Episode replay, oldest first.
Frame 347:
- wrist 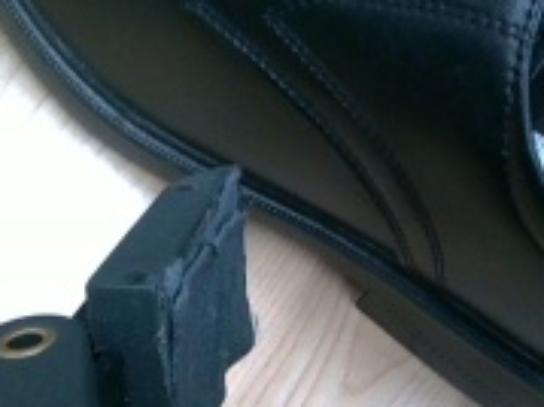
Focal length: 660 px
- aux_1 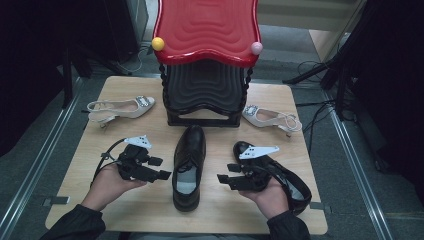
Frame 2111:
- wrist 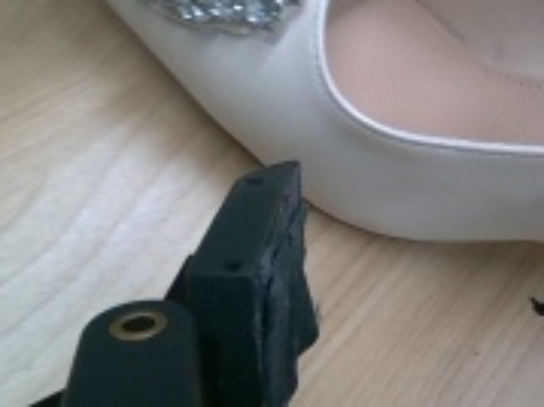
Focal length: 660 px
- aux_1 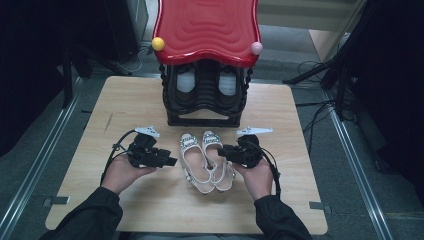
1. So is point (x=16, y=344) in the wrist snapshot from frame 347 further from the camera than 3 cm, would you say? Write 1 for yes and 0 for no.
1
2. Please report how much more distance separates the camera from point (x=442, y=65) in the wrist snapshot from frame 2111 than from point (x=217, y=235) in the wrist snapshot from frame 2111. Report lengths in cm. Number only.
10.1
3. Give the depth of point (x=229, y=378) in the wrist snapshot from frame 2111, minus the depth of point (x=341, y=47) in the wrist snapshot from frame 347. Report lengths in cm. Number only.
-5.0
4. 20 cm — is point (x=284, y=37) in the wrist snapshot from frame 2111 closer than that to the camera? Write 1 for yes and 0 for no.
1
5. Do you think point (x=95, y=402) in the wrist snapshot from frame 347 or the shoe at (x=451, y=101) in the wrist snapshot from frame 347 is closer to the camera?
point (x=95, y=402) in the wrist snapshot from frame 347
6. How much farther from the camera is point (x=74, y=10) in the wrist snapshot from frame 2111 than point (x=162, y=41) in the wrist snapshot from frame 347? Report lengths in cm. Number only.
2.7
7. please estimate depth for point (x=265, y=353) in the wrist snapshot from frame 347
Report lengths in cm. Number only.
17.7
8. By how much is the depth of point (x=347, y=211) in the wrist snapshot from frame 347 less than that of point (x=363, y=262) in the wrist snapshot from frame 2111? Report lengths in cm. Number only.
2.3
